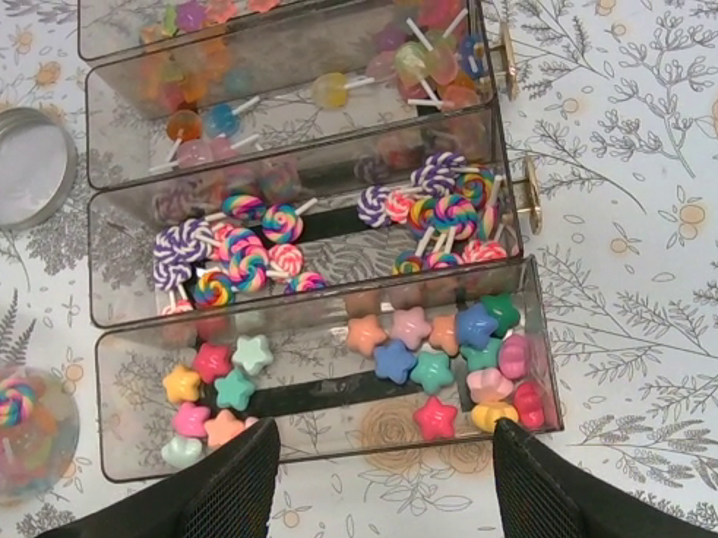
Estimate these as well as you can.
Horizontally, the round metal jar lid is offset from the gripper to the left.
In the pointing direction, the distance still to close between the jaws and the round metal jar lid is 27.3 centimetres.
